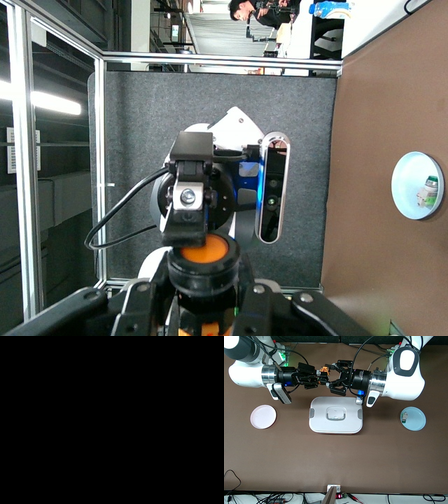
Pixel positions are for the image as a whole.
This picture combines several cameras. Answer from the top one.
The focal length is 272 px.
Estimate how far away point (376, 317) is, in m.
0.914
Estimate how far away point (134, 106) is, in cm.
143.0
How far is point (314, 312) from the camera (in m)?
0.100
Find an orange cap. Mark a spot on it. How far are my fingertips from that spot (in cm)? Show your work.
Where the fingertips would meet: at (208, 268), depth ≈ 16.4 cm
Orange cap: at (207, 253), depth ≈ 13.4 cm
Forward = object depth − fingertip depth = 13.4 − 16.4 = -3.0 cm
Right of the fingertips ≈ 0.2 cm
Down from the fingertips ≈ -1.8 cm
Total distance = √(forward² + right² + down²) = √((-3.0)² + 0.2² + (-1.8)²) = 3.5 cm
